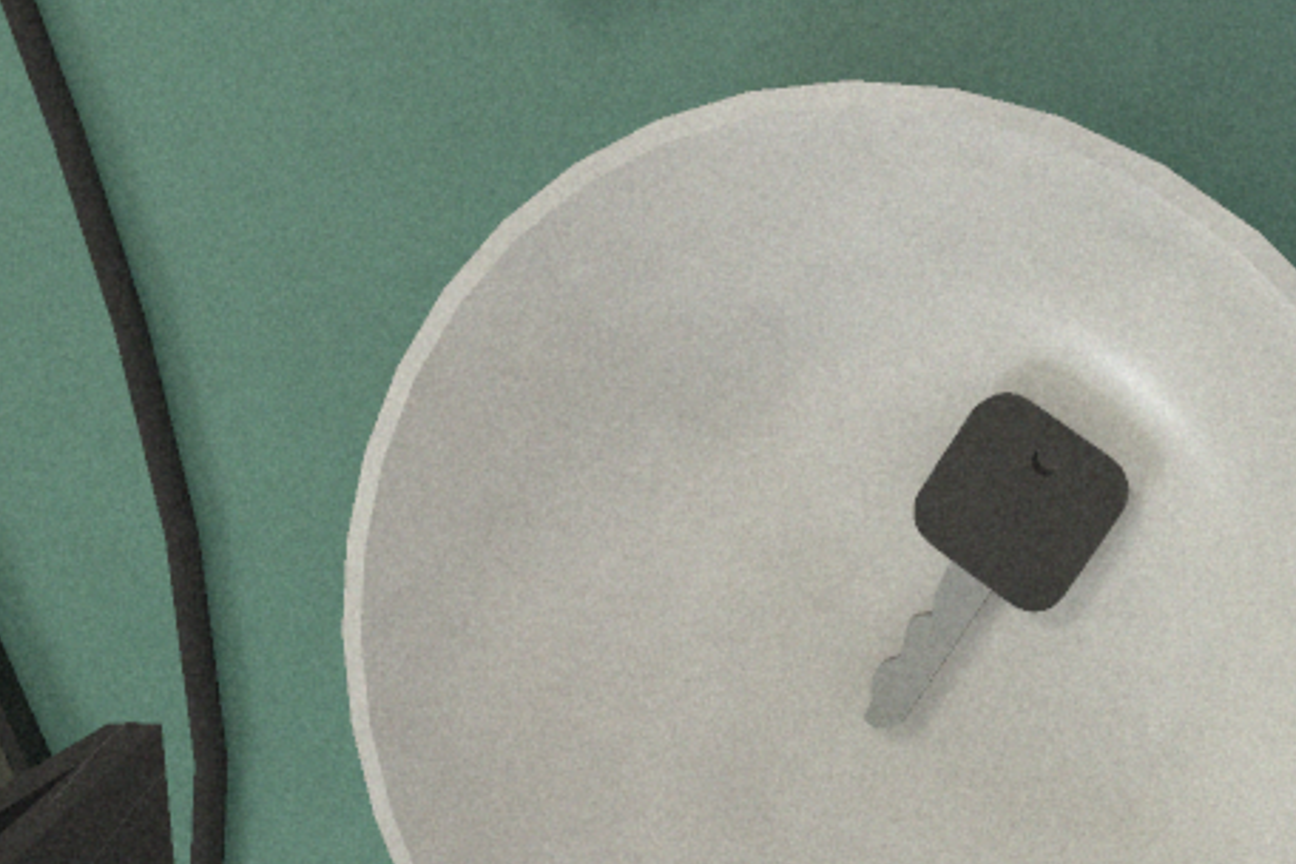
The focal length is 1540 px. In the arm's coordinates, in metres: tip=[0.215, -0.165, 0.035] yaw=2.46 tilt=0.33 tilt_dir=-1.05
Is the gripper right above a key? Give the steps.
Key: pixel (999, 532)
Spot straight below the gripper: (1027, 543)
Error right in the picture ≈ -0.005 m
Error up in the picture ≈ 0.001 m
Picture right, in the arm's axes = (cos(yaw), sin(yaw)) = (cos(2.46), sin(2.46)) = (-0.777, 0.630)
Picture up, in the arm's axes = (-sin(yaw), cos(yaw)) = (-0.630, -0.777)
Move = error right × picture right + error up × picture up = -0.005 × (-0.777, 0.630) + 0.001 × (-0.630, -0.777) = (0.003, -0.004) m
Goal = tip + move = (0.215, -0.165) + (0.003, -0.004) = (0.218, -0.169) m
Distance to move = √(0.003² + (-0.004)²) = 0.005 m
Lined up (within 0.02 m)? 0.005 < 0.02, so yes
